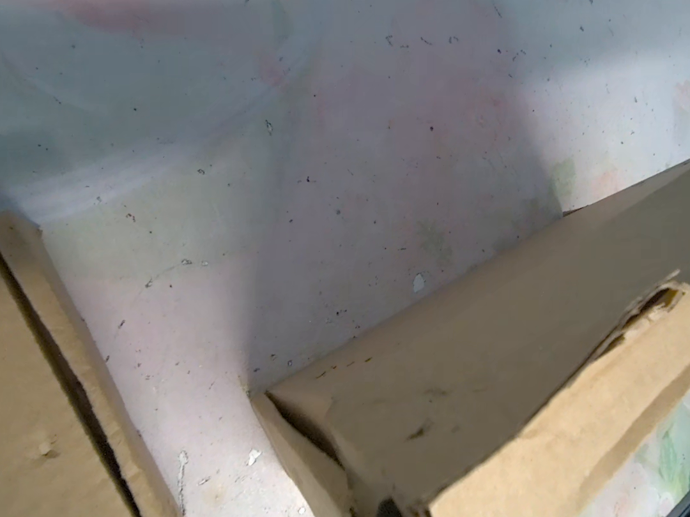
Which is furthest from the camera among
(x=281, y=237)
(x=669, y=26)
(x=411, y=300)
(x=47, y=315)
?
(x=669, y=26)

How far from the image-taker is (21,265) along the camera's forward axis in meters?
0.182

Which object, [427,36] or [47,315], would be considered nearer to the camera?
[47,315]

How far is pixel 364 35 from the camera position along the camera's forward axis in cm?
29.9

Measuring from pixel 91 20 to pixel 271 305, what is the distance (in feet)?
0.550

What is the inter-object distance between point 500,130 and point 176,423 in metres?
0.296

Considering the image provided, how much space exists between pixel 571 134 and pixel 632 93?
4.20 inches

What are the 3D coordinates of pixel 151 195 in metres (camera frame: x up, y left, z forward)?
(0.031, 0.102, 0.248)

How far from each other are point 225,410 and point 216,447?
0.76 inches

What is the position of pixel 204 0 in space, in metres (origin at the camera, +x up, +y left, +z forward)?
(0.139, 0.079, 0.264)

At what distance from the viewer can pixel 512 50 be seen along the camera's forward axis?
1.138 feet

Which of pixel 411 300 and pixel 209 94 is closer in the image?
pixel 209 94

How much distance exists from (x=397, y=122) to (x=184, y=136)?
137 millimetres

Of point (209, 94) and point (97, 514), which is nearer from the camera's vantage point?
point (97, 514)

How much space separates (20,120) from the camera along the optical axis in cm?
23.1

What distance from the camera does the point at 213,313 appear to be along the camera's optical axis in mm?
255

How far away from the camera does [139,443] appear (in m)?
0.223

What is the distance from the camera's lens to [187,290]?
251mm

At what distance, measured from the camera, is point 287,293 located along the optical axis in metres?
0.270

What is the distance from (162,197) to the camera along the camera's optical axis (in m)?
0.250

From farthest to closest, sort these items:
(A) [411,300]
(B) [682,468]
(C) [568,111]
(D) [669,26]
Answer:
(D) [669,26]
(B) [682,468]
(C) [568,111]
(A) [411,300]

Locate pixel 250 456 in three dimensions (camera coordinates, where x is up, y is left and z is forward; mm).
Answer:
(-108, 53, 258)

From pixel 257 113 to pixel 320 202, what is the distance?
0.062 m
